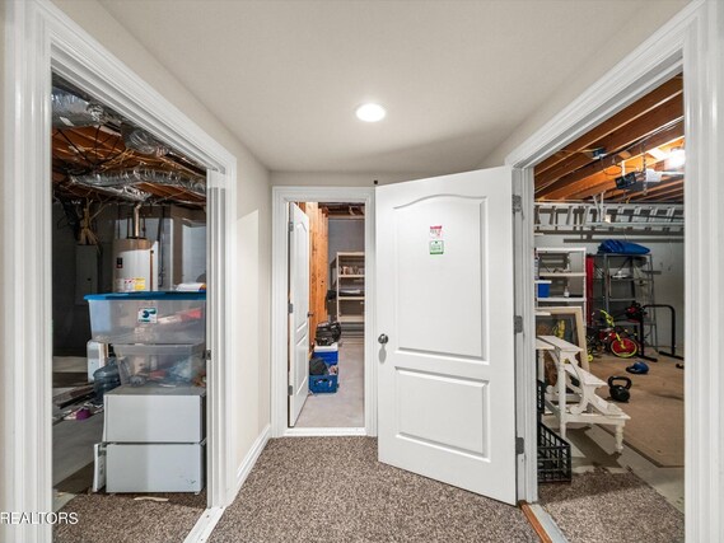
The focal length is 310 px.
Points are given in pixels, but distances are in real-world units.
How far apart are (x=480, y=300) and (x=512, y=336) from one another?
0.27 metres

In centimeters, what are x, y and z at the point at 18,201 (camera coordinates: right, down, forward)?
(-83, -17, 79)

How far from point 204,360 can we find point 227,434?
55 cm

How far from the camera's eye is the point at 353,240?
6.76m

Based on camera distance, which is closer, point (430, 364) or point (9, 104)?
point (9, 104)

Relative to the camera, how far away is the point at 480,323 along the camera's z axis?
195cm

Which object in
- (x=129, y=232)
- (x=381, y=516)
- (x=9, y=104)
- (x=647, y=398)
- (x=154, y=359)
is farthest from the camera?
(x=129, y=232)

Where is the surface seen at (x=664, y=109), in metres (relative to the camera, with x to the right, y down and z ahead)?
(1.85, -0.99, 1.88)

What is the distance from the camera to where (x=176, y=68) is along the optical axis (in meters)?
1.39

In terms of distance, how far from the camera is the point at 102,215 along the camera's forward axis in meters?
4.95

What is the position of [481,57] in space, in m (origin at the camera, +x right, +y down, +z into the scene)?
(0.49, -0.88, 1.28)

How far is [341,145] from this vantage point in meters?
2.18

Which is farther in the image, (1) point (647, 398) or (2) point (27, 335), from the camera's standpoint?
(1) point (647, 398)

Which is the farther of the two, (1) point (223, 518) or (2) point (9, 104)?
(1) point (223, 518)

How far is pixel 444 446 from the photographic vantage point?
2.09 meters

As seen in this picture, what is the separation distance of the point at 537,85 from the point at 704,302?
1.17m

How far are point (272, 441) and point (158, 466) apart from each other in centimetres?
85

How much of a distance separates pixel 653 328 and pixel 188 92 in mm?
7766

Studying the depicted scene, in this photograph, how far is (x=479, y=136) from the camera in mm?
2045

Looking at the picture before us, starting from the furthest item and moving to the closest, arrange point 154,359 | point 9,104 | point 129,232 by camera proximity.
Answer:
1. point 129,232
2. point 154,359
3. point 9,104

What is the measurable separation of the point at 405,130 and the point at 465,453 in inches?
82.5

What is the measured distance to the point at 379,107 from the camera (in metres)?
1.68

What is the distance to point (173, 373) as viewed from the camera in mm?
2182
